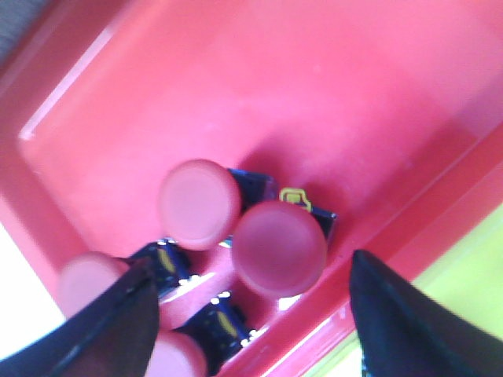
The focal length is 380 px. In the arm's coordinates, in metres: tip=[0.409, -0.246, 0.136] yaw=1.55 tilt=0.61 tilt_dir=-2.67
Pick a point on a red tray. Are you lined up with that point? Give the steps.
Red tray: pixel (364, 102)
Going straight down, the gripper lands at: (277, 277)
Gap right in the picture ≈ 0.034 m
Gap up in the picture ≈ 0.087 m
Picture right, in the arm's axes = (cos(yaw), sin(yaw)) = (cos(1.55), sin(1.55)) = (0.021, 1.000)
Picture up, in the arm's axes = (-sin(yaw), cos(yaw)) = (-1.000, 0.021)
Move = gap right × picture right + gap up × picture up = 0.034 × (0.021, 1.000) + 0.087 × (-1.000, 0.021) = (-0.086, 0.036) m
Goal = tip + move = (0.409, -0.246) + (-0.086, 0.036) = (0.323, -0.210) m
Length of the move = √((-0.086)² + 0.036²) = 0.093 m
Lined up (within 0.02 m)? 0.093 ≥ 0.02, so no
